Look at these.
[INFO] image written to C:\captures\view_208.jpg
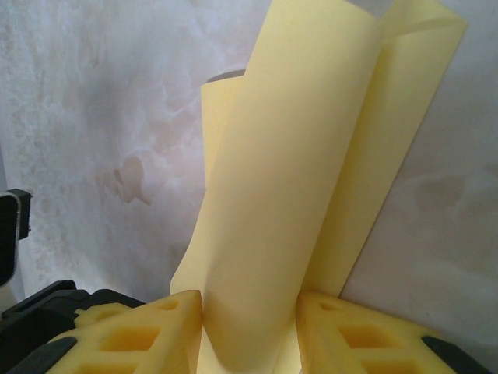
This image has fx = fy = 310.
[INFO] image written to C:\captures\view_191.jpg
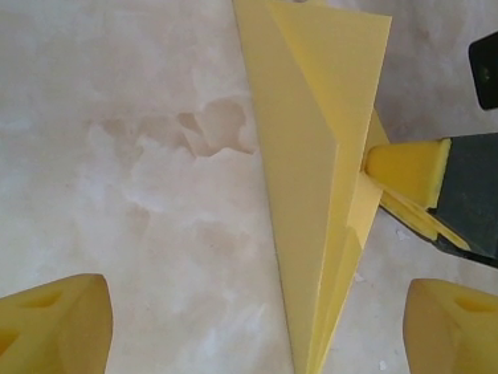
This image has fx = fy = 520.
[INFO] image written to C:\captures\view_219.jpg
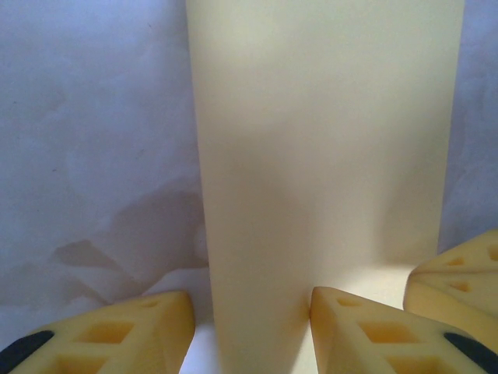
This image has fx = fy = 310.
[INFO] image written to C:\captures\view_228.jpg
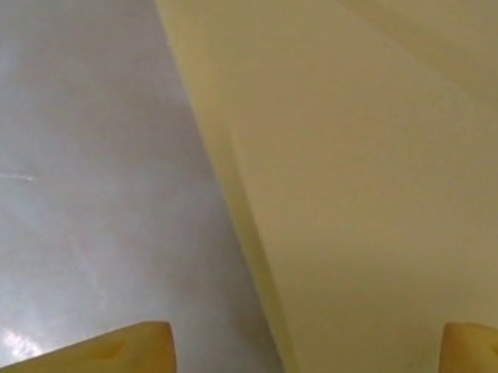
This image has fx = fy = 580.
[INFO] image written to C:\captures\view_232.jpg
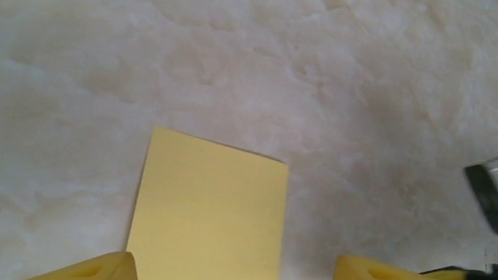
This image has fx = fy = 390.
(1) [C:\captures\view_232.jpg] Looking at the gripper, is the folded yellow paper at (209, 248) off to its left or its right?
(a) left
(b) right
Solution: a
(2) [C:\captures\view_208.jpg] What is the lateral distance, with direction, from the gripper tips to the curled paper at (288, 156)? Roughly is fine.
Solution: 1 centimetre right.
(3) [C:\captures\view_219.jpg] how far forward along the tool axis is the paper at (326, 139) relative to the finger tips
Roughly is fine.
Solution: 2 centimetres.
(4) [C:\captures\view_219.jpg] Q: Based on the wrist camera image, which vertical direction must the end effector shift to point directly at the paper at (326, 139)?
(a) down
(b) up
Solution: b
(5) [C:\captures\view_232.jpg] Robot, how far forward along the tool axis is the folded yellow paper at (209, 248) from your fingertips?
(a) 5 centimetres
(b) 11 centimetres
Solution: b
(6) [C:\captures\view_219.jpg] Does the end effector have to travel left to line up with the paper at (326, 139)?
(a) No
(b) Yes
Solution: a
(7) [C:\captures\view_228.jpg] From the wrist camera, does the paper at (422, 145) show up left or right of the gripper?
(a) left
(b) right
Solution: b
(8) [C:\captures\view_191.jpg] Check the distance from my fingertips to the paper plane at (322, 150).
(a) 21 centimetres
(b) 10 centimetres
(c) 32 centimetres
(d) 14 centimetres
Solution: d
